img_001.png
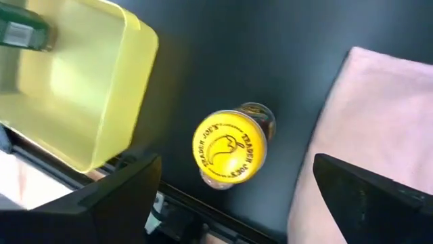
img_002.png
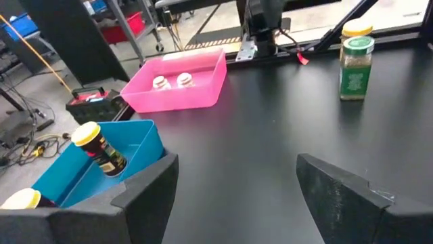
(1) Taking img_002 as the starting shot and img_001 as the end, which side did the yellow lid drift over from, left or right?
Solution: left
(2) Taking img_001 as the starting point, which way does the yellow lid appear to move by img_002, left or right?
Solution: left
